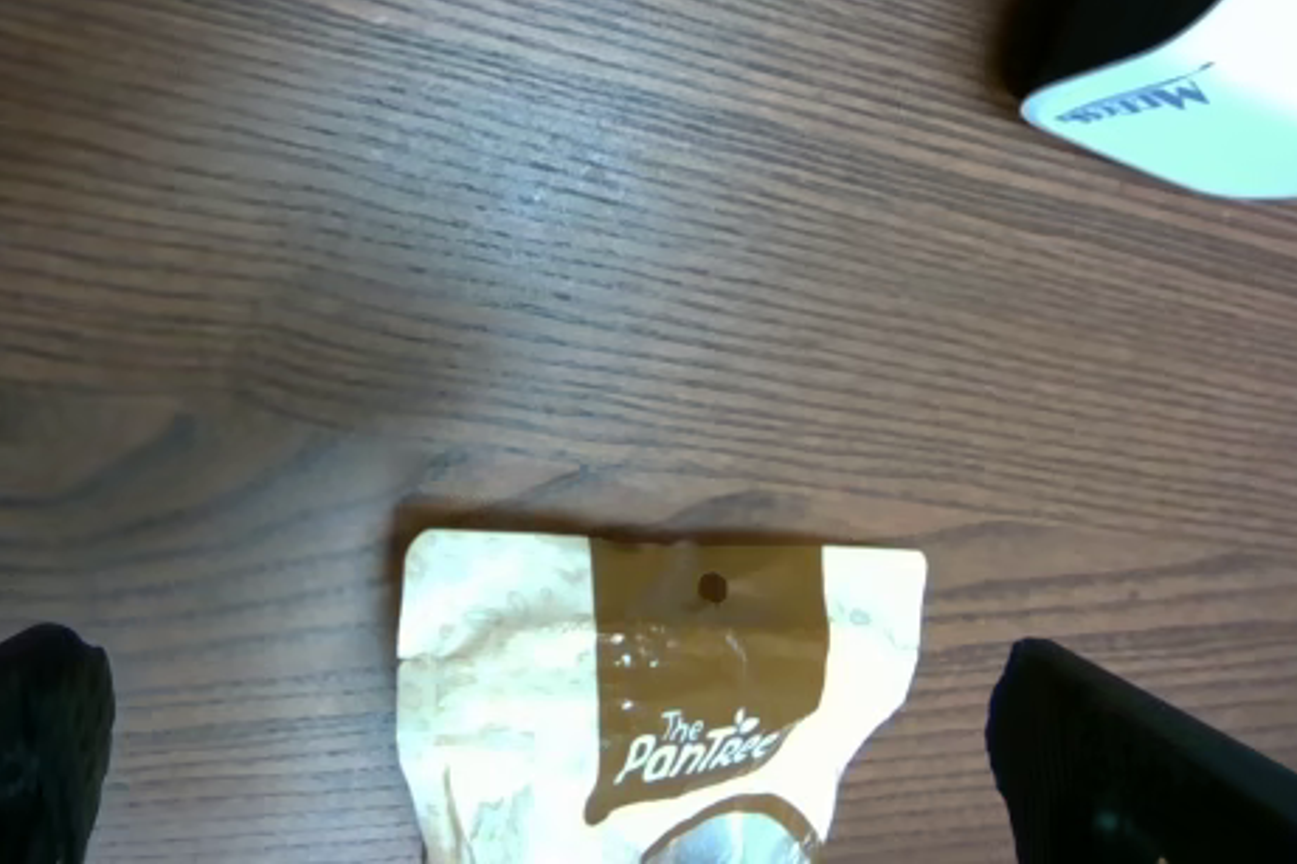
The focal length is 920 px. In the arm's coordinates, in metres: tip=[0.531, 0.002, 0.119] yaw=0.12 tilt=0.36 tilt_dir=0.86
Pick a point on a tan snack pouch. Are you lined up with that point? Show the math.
Tan snack pouch: pixel (651, 685)
Going straight down, the gripper lands at: (390, 394)
Offset right in the picture ≈ 0.052 m
Offset up in the picture ≈ -0.063 m
Picture right, in the arm's axes = (cos(yaw), sin(yaw)) = (cos(0.12), sin(0.12)) = (0.993, 0.120)
Picture up, in the arm's axes = (-sin(yaw), cos(yaw)) = (-0.120, 0.993)
Move = offset right · picture right + offset up · picture up = 0.052 · (0.993, 0.120) + (-0.063) · (-0.120, 0.993) = (0.059, -0.056) m
Goal = tip + move = (0.531, 0.002) + (0.059, -0.056) = (0.590, -0.054) m
Distance to move = √(0.059² + (-0.056)²) = 0.081 m
Lined up (within 0.02 m)? 0.081 ≥ 0.02, so no
